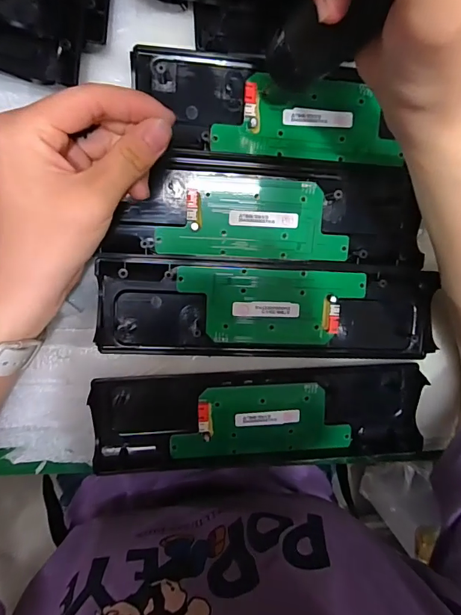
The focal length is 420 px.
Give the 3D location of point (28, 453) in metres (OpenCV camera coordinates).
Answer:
(-0.151, 0.109, 0.310)

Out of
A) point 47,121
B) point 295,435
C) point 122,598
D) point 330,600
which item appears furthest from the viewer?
point 295,435

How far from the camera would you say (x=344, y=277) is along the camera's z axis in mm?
306

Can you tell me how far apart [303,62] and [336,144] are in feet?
0.313

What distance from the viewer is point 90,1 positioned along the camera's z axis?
24.9 cm

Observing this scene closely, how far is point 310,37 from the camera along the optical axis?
197 mm

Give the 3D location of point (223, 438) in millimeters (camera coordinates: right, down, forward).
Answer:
(-5, 98, 311)

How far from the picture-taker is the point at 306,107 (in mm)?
286

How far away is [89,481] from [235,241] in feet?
1.141

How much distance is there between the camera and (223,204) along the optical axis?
0.289m

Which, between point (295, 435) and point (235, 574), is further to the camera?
point (295, 435)

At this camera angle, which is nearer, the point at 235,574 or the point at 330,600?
the point at 330,600

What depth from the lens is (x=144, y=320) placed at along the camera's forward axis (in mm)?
303

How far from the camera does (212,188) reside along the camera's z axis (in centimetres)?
28.6

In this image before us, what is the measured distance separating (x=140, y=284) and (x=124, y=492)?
0.238 metres

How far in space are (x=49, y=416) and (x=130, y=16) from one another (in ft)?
0.931

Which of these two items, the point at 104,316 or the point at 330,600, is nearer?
the point at 330,600

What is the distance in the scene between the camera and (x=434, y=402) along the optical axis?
1.107 feet

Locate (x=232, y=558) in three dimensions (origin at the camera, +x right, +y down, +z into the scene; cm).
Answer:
(0.1, 16.4, 27.1)

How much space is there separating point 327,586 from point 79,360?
0.213 m

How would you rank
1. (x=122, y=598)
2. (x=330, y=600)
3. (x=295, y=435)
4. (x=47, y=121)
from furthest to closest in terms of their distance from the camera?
(x=295, y=435) → (x=122, y=598) → (x=330, y=600) → (x=47, y=121)

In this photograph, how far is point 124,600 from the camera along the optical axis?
9.71 inches

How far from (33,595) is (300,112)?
388 mm
